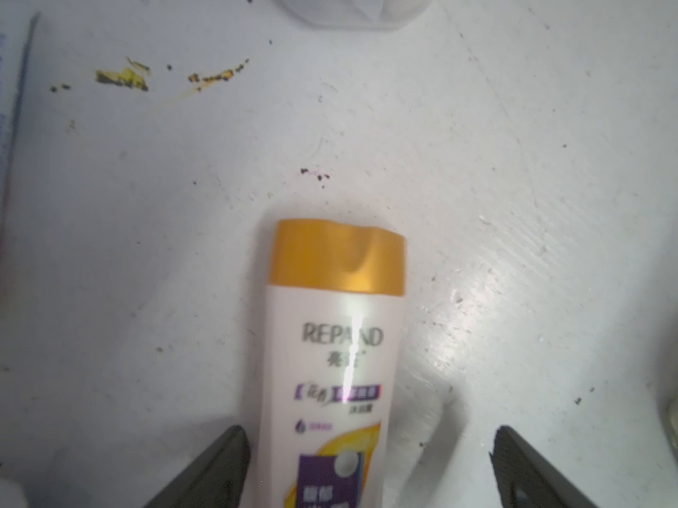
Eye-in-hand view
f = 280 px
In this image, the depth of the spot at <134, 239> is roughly 97 mm.
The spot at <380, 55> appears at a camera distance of 105 mm.
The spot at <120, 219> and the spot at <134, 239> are 7 mm apart.
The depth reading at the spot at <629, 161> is 108 mm.
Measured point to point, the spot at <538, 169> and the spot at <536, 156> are 5 mm apart.
